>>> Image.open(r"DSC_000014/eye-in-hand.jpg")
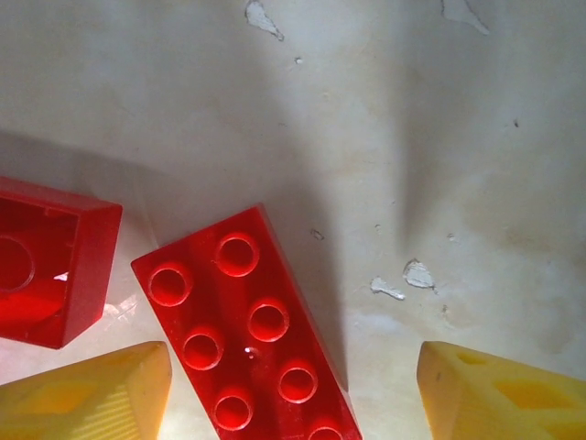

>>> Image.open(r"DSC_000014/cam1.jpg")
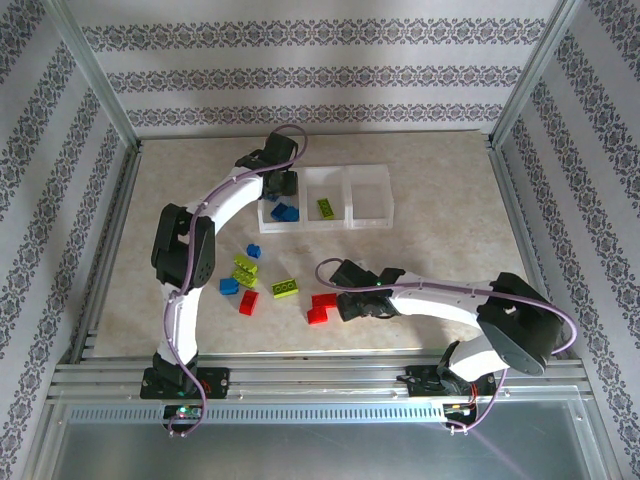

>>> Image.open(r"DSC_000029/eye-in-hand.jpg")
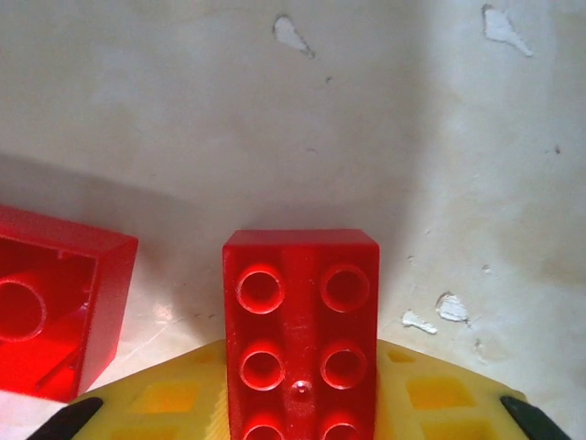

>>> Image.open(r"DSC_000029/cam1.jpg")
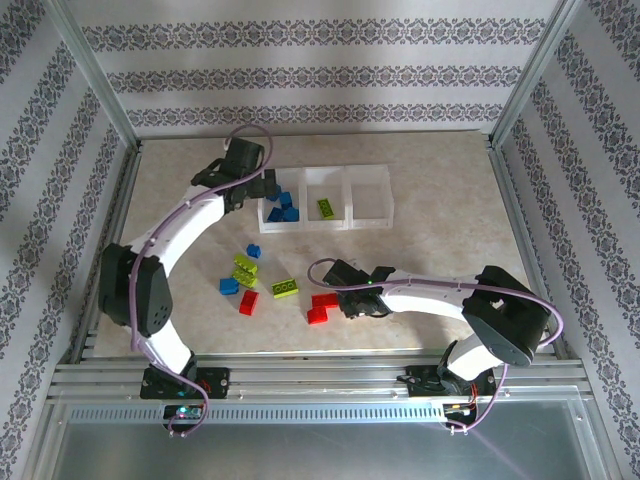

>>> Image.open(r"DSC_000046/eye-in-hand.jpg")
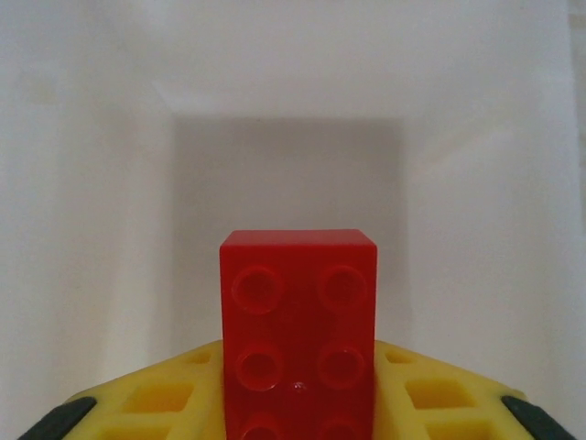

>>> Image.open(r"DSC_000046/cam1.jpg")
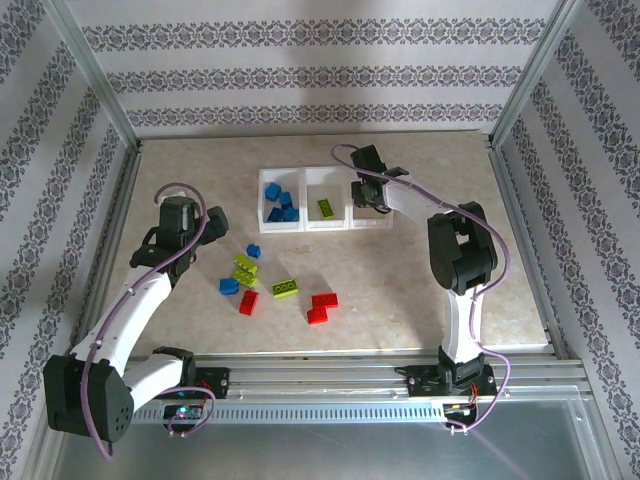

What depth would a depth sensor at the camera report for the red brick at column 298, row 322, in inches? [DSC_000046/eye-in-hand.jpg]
3.0

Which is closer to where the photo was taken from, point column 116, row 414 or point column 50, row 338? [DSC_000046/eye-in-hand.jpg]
point column 116, row 414

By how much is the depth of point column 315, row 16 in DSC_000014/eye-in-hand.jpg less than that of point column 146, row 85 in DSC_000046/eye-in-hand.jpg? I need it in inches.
2.5

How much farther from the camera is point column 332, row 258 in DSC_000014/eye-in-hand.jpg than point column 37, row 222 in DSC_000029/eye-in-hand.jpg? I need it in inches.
0.9

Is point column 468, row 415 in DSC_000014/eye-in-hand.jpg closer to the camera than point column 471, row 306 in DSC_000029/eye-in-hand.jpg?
yes

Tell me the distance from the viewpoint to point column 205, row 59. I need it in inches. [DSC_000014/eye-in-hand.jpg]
3.7

